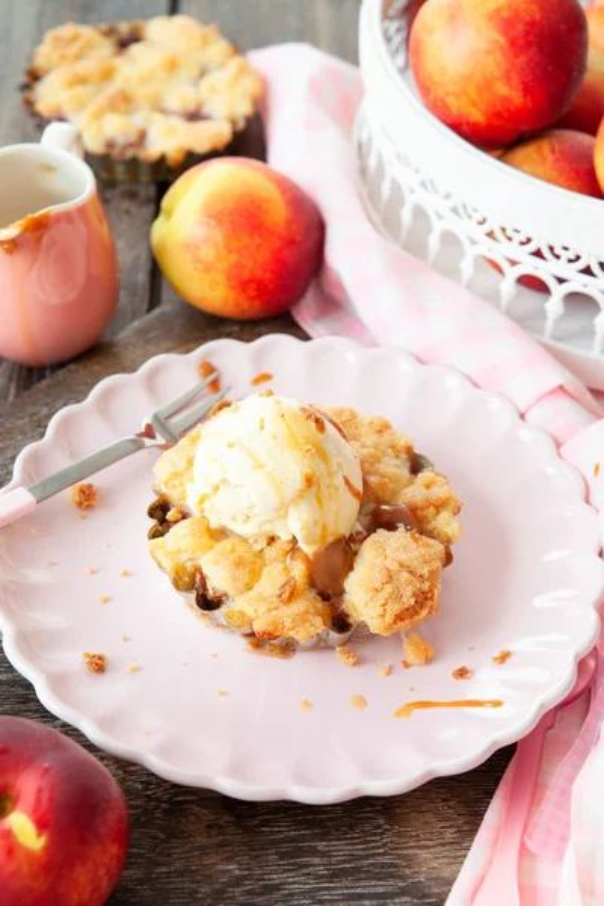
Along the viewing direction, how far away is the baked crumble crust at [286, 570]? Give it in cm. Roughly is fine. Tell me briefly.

I'd estimate 55 cm.

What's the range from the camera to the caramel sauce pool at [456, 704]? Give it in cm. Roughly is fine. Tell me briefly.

Approximately 54 cm.

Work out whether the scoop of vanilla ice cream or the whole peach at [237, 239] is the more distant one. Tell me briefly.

Farther: the whole peach

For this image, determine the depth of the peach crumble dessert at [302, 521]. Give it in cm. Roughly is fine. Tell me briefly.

I'd estimate 55 cm.

